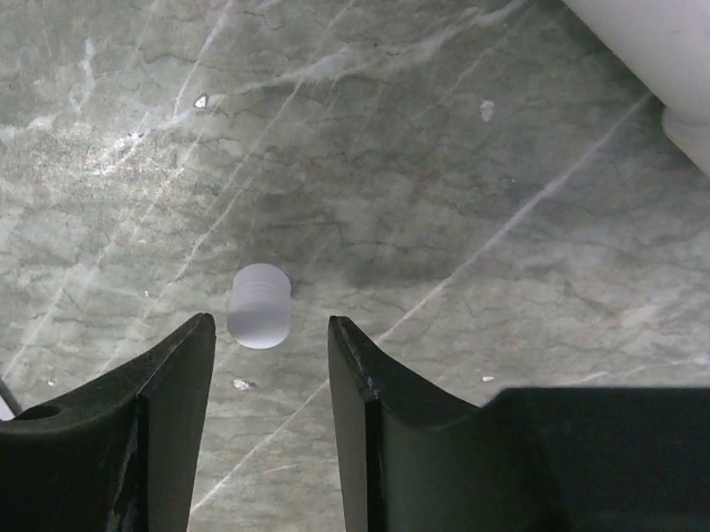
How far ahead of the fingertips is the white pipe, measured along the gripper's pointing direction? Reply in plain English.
For the fingertips to be even with the white pipe, the arm must advance 20 mm.
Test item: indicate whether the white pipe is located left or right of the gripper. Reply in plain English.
With the gripper as reference, the white pipe sits to the right.
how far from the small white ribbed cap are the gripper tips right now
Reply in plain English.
The small white ribbed cap is located 8 mm from the end effector's fingertips.
